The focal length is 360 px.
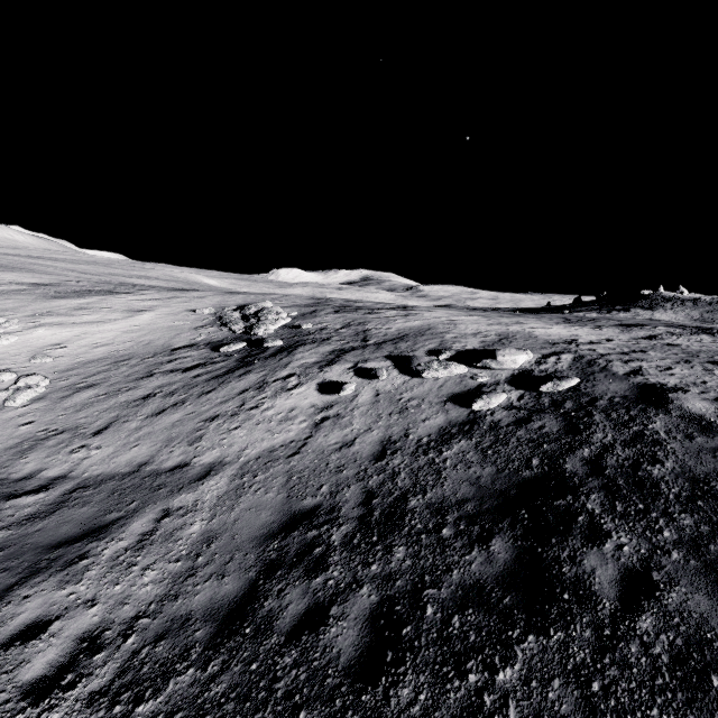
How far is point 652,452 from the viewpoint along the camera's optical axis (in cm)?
680

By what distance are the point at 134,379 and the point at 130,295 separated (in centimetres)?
1576

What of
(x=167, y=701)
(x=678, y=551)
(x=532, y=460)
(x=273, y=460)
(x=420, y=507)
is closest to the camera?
(x=167, y=701)

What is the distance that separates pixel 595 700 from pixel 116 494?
931 cm

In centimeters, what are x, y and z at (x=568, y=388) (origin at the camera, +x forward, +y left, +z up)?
(979, -571, -81)

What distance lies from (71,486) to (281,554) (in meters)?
6.49

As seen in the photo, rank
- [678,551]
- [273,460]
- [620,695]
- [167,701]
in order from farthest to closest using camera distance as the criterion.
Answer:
1. [273,460]
2. [678,551]
3. [167,701]
4. [620,695]

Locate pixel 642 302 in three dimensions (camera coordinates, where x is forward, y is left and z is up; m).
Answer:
(62.38, -49.22, 9.84)

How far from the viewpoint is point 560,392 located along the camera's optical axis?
31.7 feet

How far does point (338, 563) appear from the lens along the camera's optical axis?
5770 mm

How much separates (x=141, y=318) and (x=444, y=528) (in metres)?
21.9

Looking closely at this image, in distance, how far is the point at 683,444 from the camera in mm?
6852

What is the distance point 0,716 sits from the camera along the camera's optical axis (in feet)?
14.4

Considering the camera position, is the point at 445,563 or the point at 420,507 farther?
the point at 420,507

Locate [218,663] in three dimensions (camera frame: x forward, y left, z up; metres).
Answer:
(4.68, 1.84, -3.97)

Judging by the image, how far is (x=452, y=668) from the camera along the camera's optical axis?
415 centimetres

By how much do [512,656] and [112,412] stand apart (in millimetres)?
12798

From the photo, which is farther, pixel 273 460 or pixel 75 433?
pixel 75 433

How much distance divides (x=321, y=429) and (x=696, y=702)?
25.2ft

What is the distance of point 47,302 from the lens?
23.2m

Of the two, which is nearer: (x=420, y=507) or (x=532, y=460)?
(x=420, y=507)

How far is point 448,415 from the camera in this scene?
30.3 feet

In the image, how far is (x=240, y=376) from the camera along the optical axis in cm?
1294
